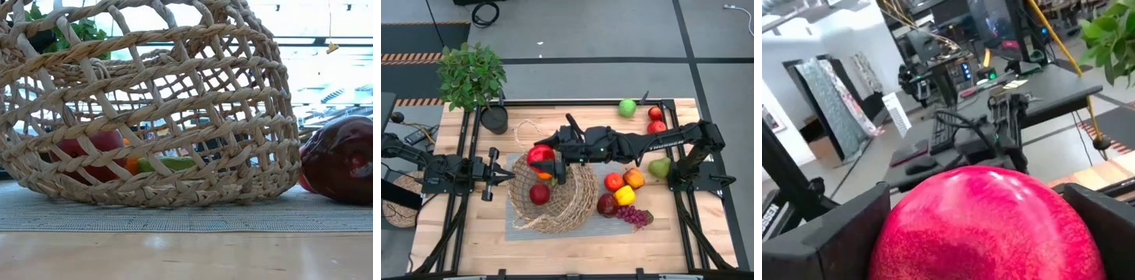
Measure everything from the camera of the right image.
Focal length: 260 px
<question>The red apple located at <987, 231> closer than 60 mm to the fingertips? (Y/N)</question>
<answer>Y</answer>
